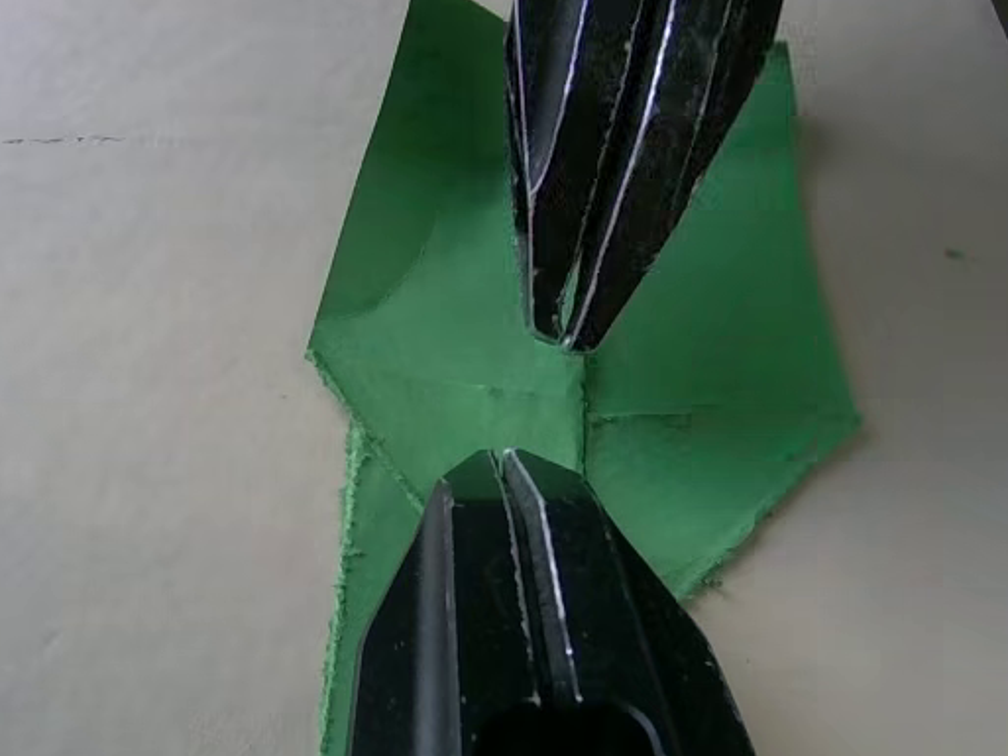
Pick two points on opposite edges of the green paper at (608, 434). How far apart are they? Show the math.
Real size ≈ 6.9 cm
Opposite edges: (351, 430), (844, 438)
Size in pixels = √((844 - 351)² + (438 - 430)²) = 493 px
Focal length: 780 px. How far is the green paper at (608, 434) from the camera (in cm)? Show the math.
Depth = focal length · real size / size in pixels = 780 · 6.9 / 493 = 10.9 cm
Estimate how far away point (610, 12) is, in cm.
8.9
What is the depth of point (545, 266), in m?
0.099
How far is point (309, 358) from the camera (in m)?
0.115
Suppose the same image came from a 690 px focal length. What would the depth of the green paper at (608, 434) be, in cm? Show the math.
Depth = focal length · real size / size in pixels = 690 · 6.9 / 493 = 9.7 cm
